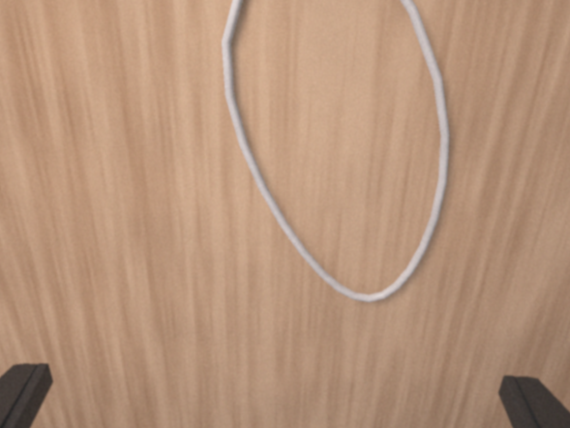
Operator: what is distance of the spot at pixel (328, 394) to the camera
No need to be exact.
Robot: roughly 0.36 m
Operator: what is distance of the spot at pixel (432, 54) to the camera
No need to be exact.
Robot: roughly 0.24 m
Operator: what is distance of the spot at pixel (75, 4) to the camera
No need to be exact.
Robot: roughly 0.24 m
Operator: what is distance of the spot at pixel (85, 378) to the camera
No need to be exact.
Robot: roughly 0.35 m
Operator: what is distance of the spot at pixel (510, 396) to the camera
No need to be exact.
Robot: roughly 0.12 m
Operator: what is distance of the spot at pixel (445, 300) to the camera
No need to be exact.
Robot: roughly 0.32 m
